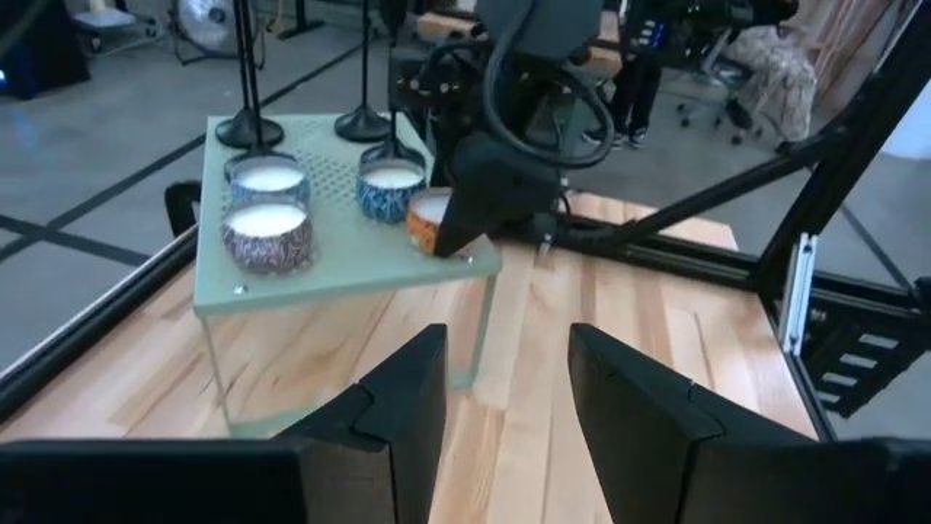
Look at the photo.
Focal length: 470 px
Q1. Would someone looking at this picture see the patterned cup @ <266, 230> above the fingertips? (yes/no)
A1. yes

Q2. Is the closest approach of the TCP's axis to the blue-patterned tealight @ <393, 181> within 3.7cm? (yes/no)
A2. no

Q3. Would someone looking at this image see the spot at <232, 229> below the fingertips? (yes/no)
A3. no

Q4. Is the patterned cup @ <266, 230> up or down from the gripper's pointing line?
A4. down

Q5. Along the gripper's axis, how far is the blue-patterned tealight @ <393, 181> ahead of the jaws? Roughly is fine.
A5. 31cm

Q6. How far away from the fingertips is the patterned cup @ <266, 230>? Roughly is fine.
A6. 27cm

